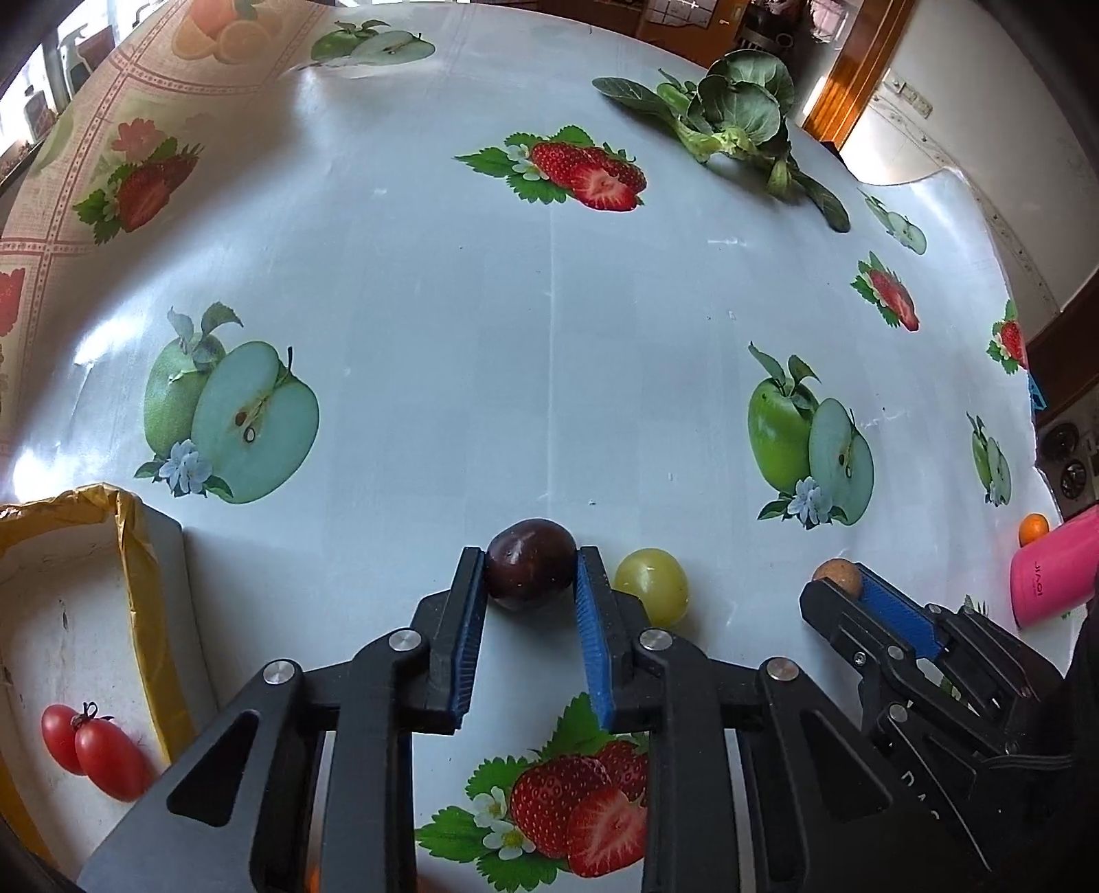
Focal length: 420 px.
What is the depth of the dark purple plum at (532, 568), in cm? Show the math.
Actual size ≈ 2.3 cm
Endpoints: (511, 526), (548, 600)
Size in the image = √((548 − 511)² + (600 − 526)²) = 83 px
Distance from the camera = focal length × actual size ÷ size in the image = 420 × 2.3 ÷ 83 = 11.6 cm
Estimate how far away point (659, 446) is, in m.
0.148
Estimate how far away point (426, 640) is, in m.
0.080
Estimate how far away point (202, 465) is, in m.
0.125
